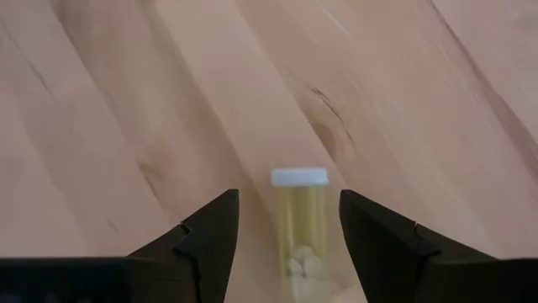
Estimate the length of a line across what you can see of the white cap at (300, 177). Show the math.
Physical size ≈ 2.9 cm
Edge pixels: (271, 177), (327, 177)
Apparent size = 327 - 271 = 56 px
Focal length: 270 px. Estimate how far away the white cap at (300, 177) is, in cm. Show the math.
Depth = focal length × physical size / apparent size = 270 × 2.9 / 56 = 14.0 cm
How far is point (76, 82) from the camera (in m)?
0.154
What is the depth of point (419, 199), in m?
0.139
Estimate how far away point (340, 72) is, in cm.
14.5
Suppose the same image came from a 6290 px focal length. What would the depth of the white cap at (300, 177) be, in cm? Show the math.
Depth = focal length × physical size / apparent size = 6290 × 2.9 / 56 = 325.7 cm
